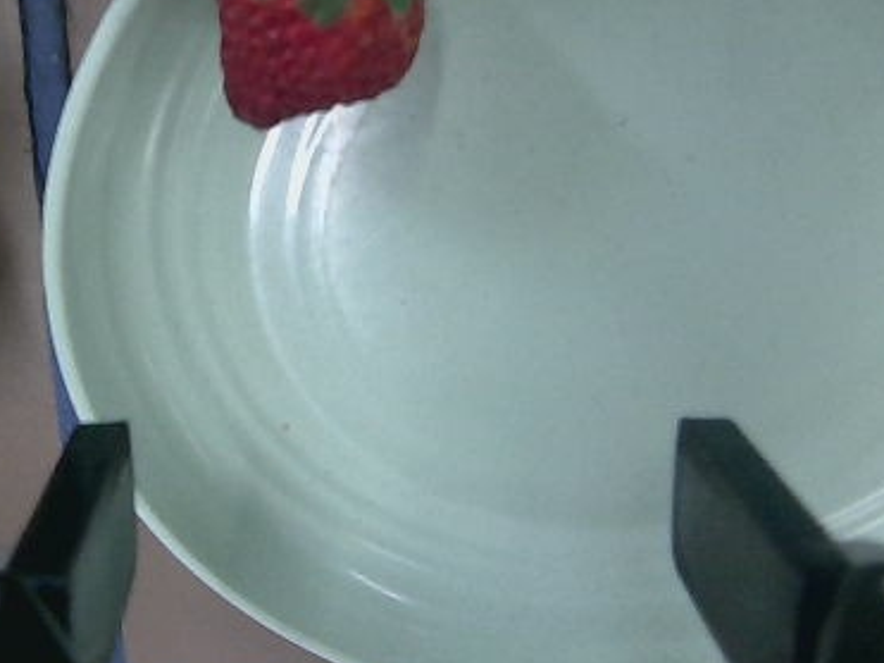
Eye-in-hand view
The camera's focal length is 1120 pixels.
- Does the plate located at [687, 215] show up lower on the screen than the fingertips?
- No.
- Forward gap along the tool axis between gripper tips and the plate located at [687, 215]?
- 3.8 centimeters.
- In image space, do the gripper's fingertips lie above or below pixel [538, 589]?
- Above.
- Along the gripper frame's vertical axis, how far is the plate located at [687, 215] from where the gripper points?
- 2.7 centimeters up.
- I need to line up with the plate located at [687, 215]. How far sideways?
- 4.9 centimeters to the right.
